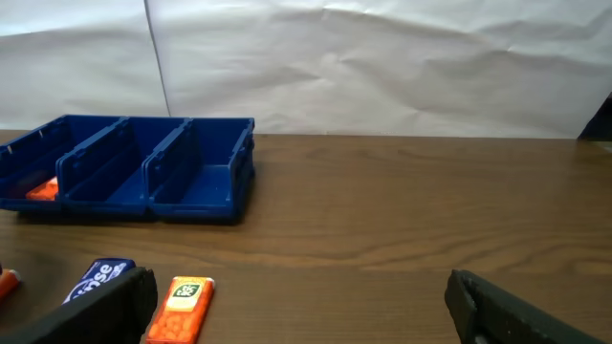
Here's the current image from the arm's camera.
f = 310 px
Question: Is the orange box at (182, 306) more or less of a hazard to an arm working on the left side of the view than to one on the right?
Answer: More

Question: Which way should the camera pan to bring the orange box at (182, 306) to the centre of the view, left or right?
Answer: Left

